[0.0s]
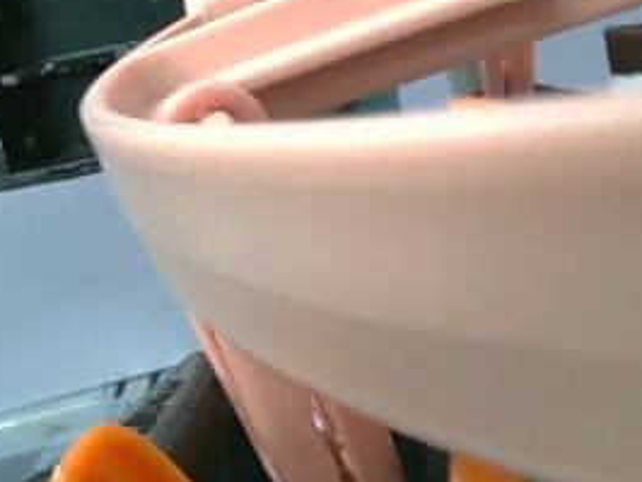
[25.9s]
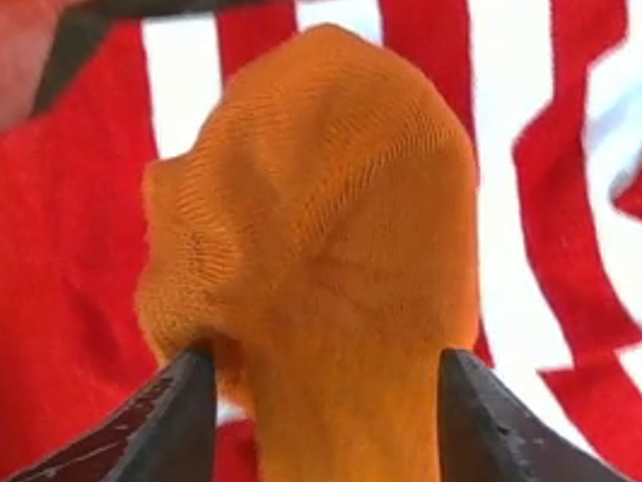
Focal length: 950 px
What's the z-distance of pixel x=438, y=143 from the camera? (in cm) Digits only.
13.6
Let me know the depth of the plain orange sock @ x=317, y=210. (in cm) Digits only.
13.9
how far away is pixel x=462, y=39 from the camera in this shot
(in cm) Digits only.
16.8
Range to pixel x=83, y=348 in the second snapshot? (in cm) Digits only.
18.9
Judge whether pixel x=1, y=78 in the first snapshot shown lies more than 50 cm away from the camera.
No
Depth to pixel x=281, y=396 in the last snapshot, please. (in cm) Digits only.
15.2
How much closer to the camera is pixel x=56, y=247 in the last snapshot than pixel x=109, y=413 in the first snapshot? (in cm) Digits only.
55.2
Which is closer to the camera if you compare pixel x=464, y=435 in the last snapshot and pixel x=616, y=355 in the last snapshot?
pixel x=464, y=435 in the last snapshot
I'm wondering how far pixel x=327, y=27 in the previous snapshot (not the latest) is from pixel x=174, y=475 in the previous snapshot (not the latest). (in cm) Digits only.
5.4
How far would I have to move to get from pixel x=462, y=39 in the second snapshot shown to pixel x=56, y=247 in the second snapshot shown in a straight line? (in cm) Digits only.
8.9
